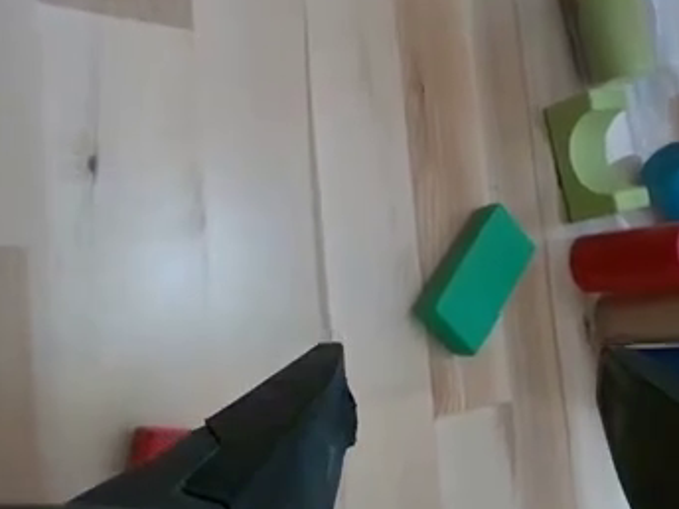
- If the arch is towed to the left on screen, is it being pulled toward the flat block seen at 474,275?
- yes
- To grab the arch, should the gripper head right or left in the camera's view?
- right
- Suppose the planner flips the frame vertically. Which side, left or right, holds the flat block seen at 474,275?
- right
